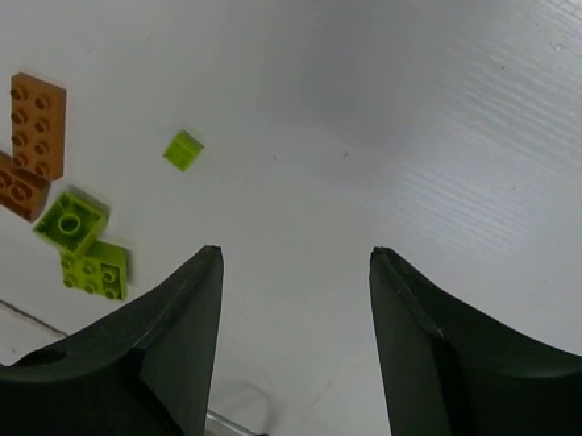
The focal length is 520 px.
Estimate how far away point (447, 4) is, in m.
0.23
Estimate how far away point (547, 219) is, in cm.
26.9
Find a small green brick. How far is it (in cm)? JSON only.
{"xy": [100, 272], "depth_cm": 34.9}
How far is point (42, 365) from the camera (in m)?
0.07
